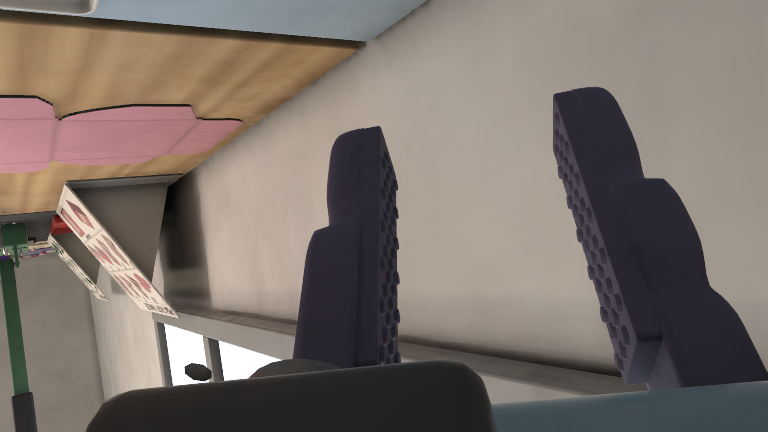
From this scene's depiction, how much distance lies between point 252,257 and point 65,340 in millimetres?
2908

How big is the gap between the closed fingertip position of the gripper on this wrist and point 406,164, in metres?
0.324

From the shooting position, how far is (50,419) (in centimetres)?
298.7

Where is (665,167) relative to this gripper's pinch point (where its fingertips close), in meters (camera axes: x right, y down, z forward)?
(0.139, -0.010, 0.146)

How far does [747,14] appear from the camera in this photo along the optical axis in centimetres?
22.8

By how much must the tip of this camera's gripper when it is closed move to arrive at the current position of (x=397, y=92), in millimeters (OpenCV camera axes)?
(10, -89, 322)

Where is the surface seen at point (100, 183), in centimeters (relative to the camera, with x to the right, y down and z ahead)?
(-50.9, -5.8, 94.8)

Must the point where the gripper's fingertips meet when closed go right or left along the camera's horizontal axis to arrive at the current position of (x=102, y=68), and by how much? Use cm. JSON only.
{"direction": "left", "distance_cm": 22.8}

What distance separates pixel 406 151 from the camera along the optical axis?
1.440 ft

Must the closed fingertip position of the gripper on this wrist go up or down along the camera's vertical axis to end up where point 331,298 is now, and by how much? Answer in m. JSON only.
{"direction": "down", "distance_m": 0.028}

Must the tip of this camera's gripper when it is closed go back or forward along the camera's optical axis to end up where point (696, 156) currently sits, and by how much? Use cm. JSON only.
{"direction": "forward", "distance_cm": 13.4}

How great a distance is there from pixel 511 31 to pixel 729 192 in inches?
6.34

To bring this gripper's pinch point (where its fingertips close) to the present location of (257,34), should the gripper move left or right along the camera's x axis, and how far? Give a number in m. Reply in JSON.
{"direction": "left", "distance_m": 0.102}

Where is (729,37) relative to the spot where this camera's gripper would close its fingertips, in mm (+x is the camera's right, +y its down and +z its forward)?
(152, -65, 117)

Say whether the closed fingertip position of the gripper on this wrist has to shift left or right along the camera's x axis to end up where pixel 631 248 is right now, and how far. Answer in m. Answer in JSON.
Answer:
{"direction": "right", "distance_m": 0.035}

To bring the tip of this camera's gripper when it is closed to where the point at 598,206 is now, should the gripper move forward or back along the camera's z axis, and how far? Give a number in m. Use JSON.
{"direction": "back", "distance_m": 0.033}

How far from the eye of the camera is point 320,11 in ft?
1.246

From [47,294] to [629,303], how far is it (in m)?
3.593

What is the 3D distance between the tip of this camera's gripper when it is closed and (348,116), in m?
0.400

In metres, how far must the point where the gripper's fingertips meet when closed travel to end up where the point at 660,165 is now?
0.203
